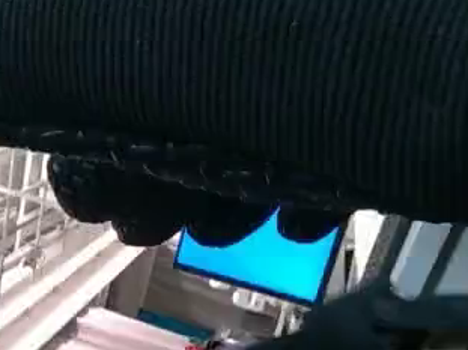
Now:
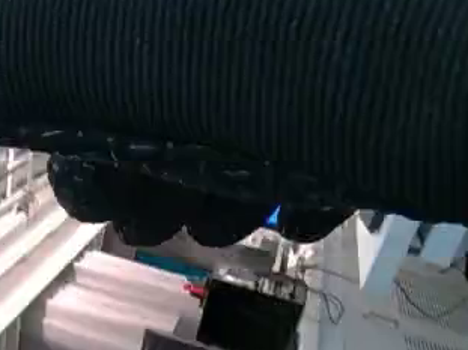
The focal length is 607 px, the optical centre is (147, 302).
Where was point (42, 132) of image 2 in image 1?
on the gripper
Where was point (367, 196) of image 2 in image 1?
on the gripper
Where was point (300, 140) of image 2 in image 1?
on the gripper
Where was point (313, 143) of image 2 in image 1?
on the gripper
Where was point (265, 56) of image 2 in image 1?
on the gripper
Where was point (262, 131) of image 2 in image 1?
on the gripper
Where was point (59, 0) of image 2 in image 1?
on the gripper
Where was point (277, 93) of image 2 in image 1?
on the gripper
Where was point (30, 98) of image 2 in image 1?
on the gripper
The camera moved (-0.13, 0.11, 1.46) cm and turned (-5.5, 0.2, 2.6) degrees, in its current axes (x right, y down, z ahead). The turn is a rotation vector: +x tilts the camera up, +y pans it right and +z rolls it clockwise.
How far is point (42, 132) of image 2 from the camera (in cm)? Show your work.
Same point in image 1: it moves with the camera, so can't triangulate
Depth by eye: about 7.3 cm
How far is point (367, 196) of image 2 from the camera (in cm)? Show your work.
Same point in image 1: it moves with the camera, so can't triangulate
Depth by eye: about 6.2 cm
